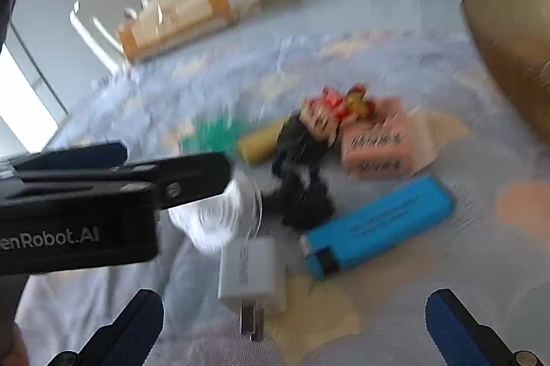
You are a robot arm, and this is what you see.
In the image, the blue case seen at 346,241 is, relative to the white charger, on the right.
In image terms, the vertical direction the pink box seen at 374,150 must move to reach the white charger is down.
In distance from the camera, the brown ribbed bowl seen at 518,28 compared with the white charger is farther.
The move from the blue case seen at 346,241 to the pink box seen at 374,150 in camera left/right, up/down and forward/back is 0.8 inches to the right, 1.9 inches up and 0.9 inches forward.
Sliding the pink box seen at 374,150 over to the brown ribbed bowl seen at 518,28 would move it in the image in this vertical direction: up.
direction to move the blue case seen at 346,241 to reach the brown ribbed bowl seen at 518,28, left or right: right
